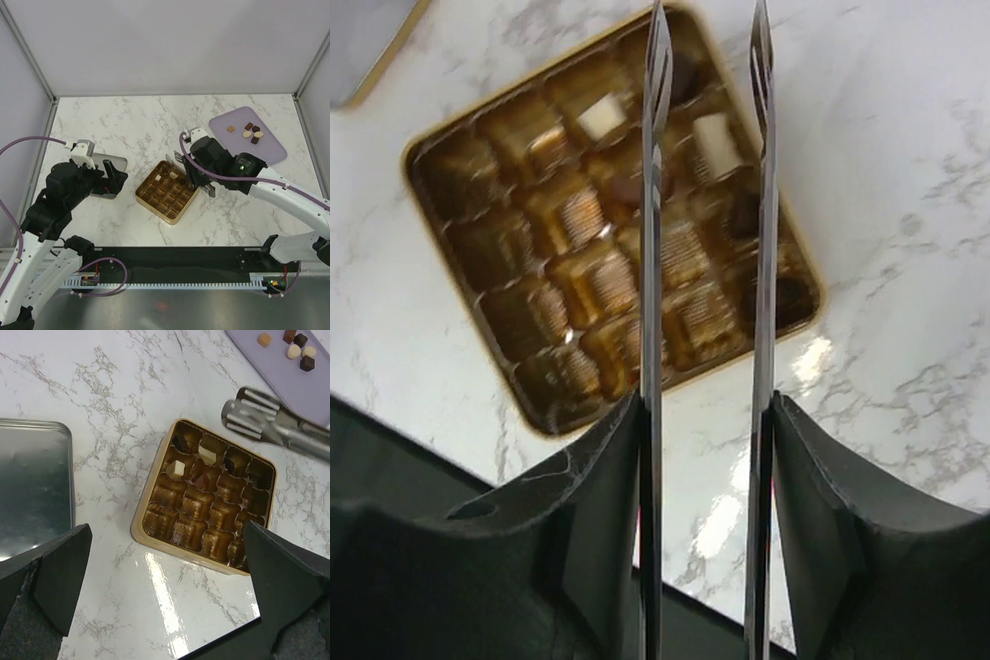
How far forward must the end effector still travel before its fingertips come level with the gold tray at (536, 317)?
A. 10.5 inches
B. 5.3 inches
B
State whether the gold tray at (536, 317) appears left or right of the gripper.
A. left
B. right
A
